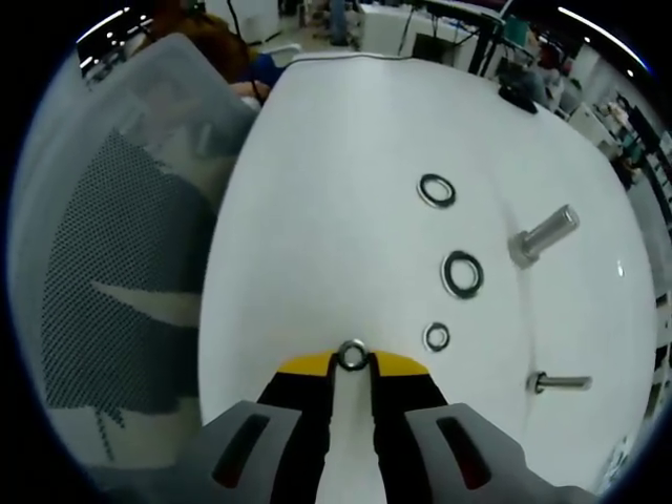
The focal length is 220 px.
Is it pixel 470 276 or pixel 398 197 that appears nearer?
pixel 470 276

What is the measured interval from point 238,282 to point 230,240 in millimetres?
34

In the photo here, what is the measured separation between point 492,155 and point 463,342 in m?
0.21

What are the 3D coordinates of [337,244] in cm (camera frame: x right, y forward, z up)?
(-0.4, 15.0, 0.8)

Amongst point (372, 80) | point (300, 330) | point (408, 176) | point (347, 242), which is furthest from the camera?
point (372, 80)

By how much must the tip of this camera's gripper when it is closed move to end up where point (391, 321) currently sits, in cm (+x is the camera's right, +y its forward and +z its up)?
(2.5, 0.5, 2.1)

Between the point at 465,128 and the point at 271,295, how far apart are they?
276 millimetres

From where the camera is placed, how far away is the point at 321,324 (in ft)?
0.42

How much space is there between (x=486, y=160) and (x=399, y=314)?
0.635 ft

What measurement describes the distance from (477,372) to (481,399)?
22 millimetres

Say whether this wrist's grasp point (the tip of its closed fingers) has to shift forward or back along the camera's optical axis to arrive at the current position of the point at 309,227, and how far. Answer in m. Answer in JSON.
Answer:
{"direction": "forward", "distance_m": 0.029}

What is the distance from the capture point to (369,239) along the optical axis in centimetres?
15.1

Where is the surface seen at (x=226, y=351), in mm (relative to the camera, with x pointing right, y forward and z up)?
(-76, 121, -62)

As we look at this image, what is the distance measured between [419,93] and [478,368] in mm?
326

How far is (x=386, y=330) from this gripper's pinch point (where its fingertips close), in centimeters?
2.8

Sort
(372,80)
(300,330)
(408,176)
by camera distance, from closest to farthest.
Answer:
(300,330), (408,176), (372,80)

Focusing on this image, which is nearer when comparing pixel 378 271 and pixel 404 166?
pixel 378 271

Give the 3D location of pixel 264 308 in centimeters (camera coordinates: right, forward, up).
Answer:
(-5.1, 13.3, -3.3)

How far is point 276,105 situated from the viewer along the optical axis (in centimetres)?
22.0

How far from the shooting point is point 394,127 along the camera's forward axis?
0.20 metres

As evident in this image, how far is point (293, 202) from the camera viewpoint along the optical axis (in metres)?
0.16

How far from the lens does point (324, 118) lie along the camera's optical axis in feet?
0.67

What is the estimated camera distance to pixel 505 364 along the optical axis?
116 millimetres

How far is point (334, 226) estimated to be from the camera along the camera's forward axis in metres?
0.15

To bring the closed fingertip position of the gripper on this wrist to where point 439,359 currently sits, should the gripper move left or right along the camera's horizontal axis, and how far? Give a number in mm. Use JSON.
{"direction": "right", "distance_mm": 56}

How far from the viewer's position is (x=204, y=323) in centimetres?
12.7

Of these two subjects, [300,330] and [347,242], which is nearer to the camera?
[300,330]
